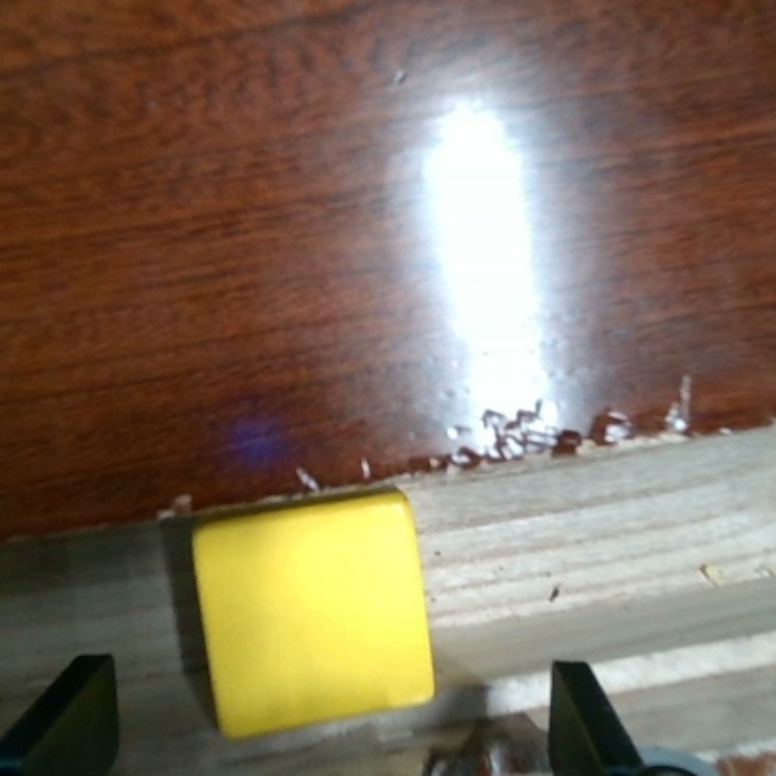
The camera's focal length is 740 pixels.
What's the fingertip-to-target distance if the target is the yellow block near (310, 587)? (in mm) Roughly 21 mm.
